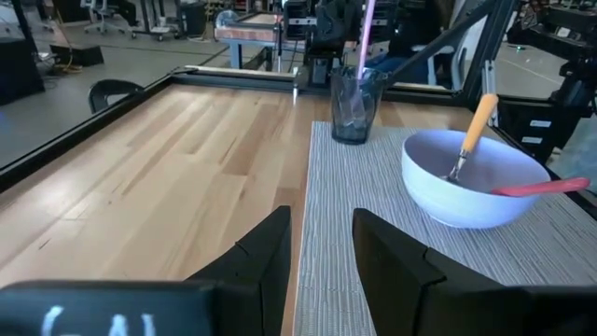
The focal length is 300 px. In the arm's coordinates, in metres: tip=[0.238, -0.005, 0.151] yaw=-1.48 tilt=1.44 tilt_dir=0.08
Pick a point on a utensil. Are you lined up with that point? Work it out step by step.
Utensil: pixel (573, 185)
Going straight down, the gripper lands: below the picture
Offset right in the picture ≈ 0.210 m
Offset up in the picture ≈ 0.117 m
Picture right, in the arm's axes = (cos(yaw), sin(yaw)) = (cos(-1.48), sin(-1.48)) = (0.091, -0.996)
Picture up, in the arm's axes = (-sin(yaw), cos(yaw)) = (0.996, 0.091)
Move = offset right × picture right + offset up × picture up = 0.210 × (0.091, -0.996) + 0.117 × (0.996, 0.091) = (0.136, -0.199) m
Goal = tip + move = (0.238, -0.005) + (0.136, -0.199) = (0.374, -0.204) m
Distance to move = √(0.136² + (-0.199)²) = 0.241 m
Lined up (within 0.02 m)? 0.241 ≥ 0.02, so no
